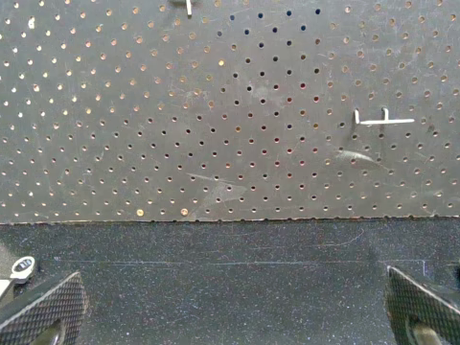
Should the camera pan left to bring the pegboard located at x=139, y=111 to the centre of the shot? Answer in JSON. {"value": "yes"}
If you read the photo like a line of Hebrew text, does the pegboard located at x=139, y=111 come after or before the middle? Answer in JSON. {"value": "after"}
